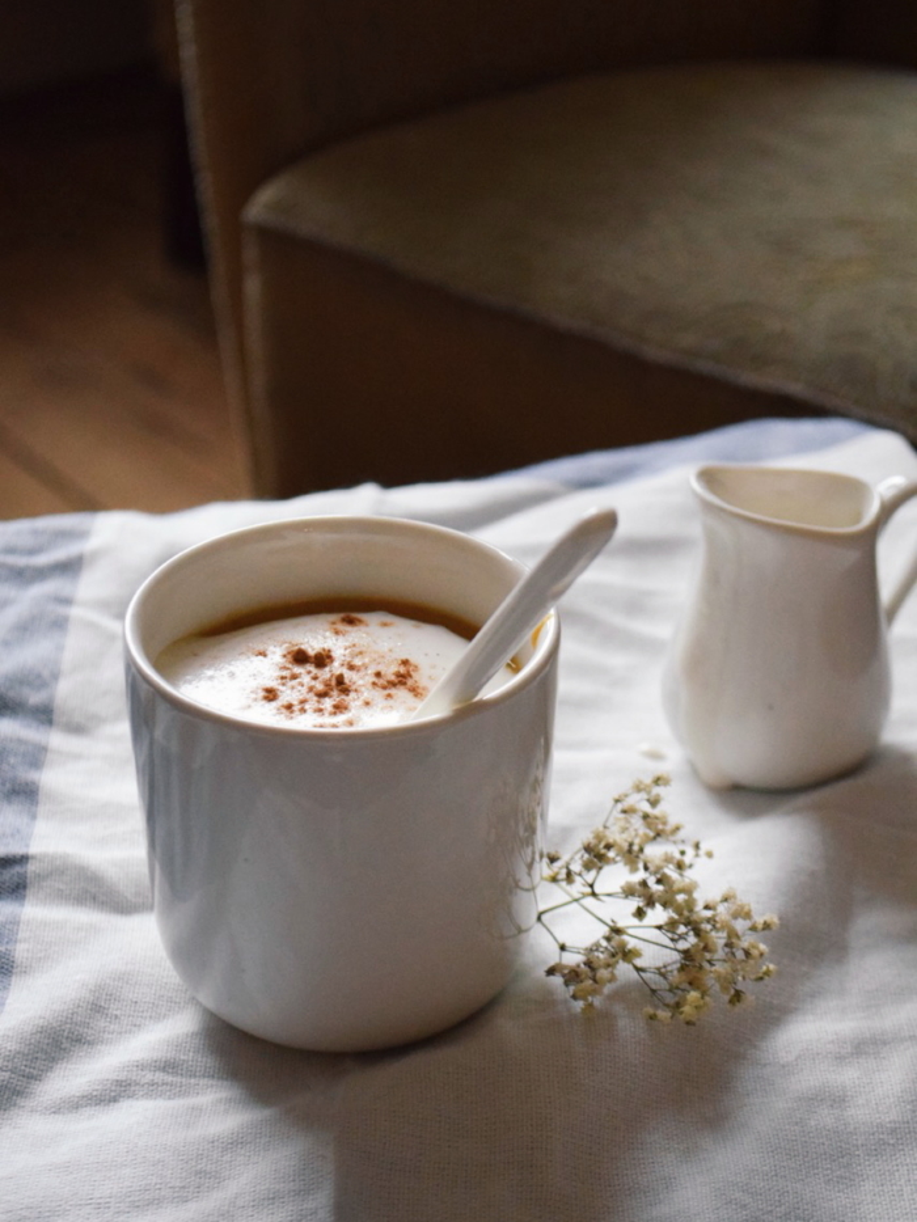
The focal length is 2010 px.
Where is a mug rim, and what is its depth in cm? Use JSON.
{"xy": [328, 734], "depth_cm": 36.0}
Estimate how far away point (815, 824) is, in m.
0.462
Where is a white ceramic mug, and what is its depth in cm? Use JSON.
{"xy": [341, 812], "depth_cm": 36.7}
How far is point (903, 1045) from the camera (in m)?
0.409
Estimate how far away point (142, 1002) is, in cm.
41.5
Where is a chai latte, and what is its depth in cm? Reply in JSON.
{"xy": [321, 664], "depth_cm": 40.6}
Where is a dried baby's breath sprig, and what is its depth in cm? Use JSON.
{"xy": [656, 914], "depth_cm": 43.6}
